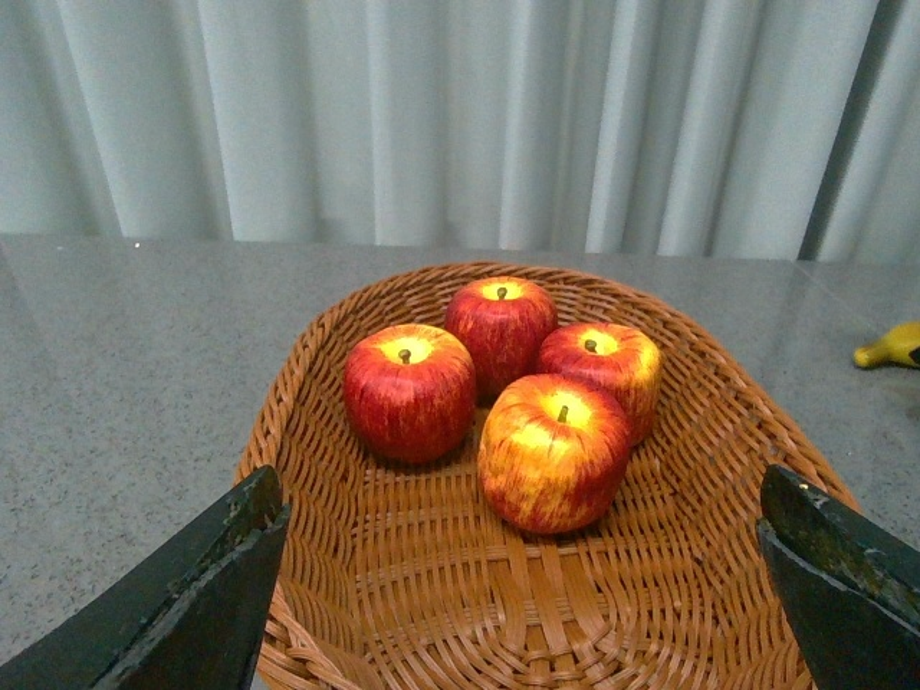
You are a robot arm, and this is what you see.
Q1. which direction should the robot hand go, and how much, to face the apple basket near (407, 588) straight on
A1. left 31 mm, down 139 mm

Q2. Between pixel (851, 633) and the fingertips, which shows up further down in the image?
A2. pixel (851, 633)

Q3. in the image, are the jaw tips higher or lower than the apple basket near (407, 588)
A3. higher

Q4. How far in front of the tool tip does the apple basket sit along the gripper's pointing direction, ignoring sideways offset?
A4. 84 mm

